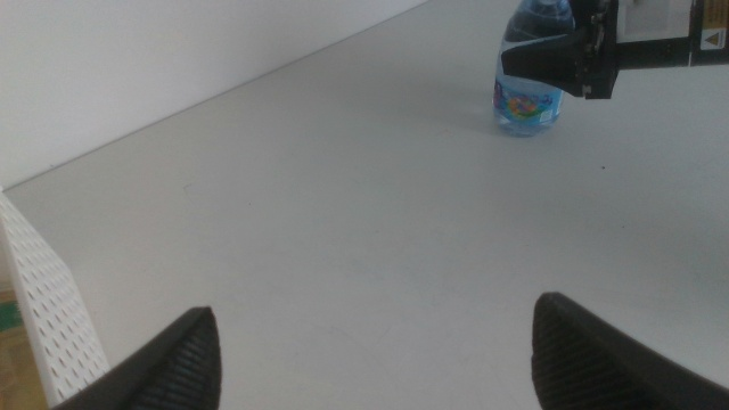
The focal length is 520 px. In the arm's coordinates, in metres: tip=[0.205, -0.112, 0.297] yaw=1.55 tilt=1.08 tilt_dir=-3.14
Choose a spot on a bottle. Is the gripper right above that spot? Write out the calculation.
Bottle: at (526, 103)
Spot straight below the gripper: below the picture
Error right in the picture ≈ 0.137 m
Error up in the picture ≈ 0.325 m
Picture right, in the arm's axes = (cos(yaw), sin(yaw)) = (cos(1.55), sin(1.55)) = (0.021, 1.000)
Picture up, in the arm's axes = (-sin(yaw), cos(yaw)) = (-1.000, 0.021)
Move = error right × picture right + error up × picture up = 0.137 × (0.021, 1.000) + 0.325 × (-1.000, 0.021) = (-0.322, 0.144) m
New position = tip + move = (0.205, -0.112) + (-0.322, 0.144) = (-0.117, 0.032) m
Length of the move = √((-0.322)² + 0.144²) = 0.353 m
Lined up (within 0.02 m)? 0.353 ≥ 0.02, so no
